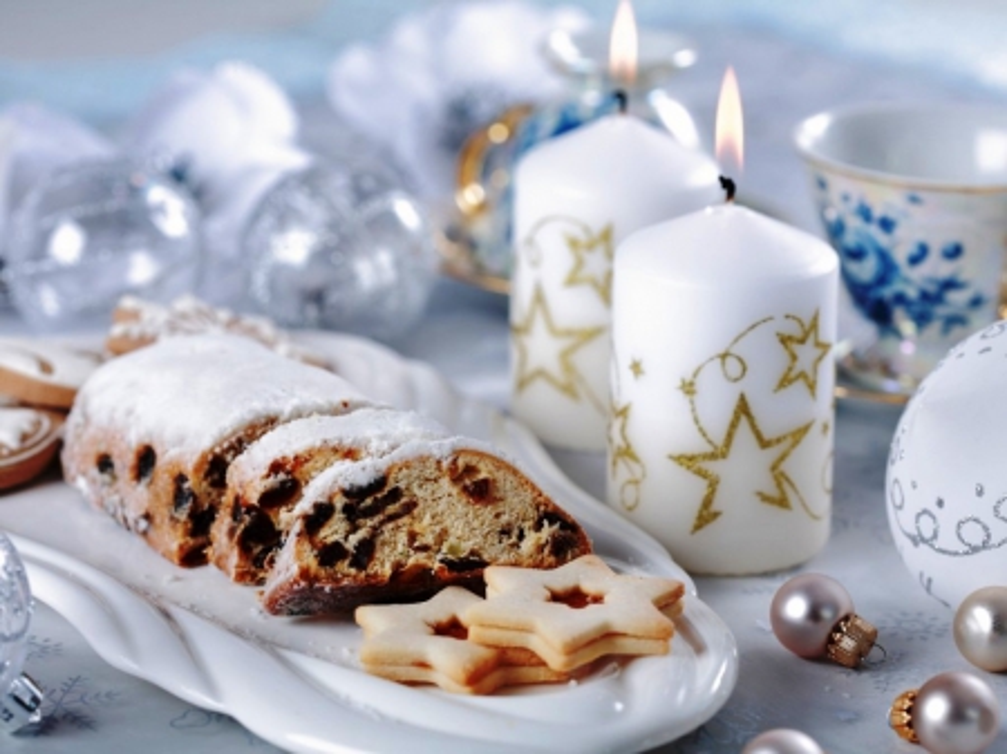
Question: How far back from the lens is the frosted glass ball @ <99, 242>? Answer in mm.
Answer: approx. 866 mm

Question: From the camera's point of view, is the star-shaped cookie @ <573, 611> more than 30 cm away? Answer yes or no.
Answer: yes

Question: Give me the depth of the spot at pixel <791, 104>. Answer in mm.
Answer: approx. 1117 mm

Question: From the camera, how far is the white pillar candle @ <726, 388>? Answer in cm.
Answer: approx. 66.9 cm

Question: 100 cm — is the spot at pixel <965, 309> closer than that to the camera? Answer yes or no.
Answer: yes

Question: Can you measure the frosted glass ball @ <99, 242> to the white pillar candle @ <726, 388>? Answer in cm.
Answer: approx. 29.3 cm

